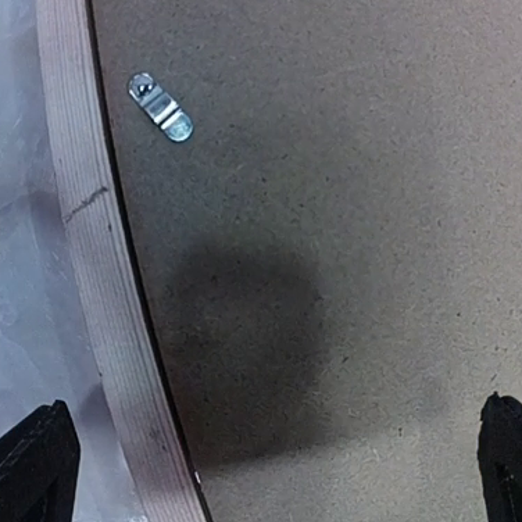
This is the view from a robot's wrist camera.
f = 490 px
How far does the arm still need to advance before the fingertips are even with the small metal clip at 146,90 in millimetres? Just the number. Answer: 74
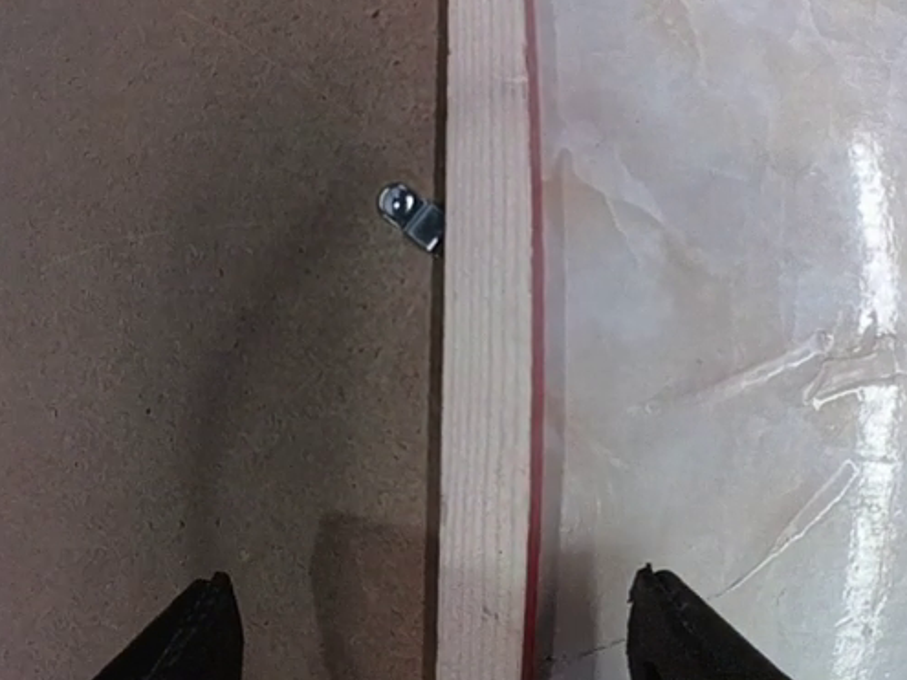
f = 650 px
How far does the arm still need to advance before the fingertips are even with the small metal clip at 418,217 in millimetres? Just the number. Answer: 61
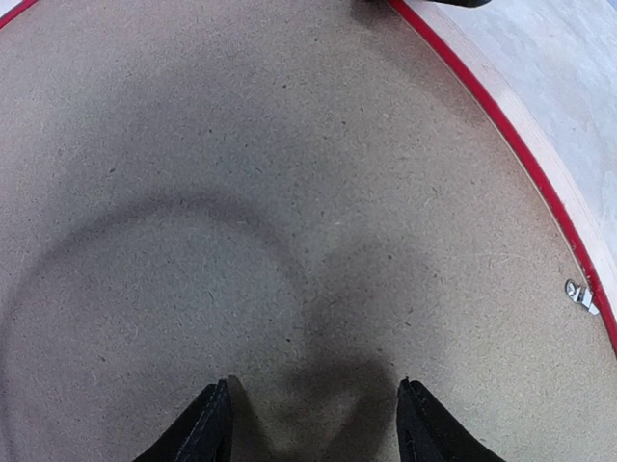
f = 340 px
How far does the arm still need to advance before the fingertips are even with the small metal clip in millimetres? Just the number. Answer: 25
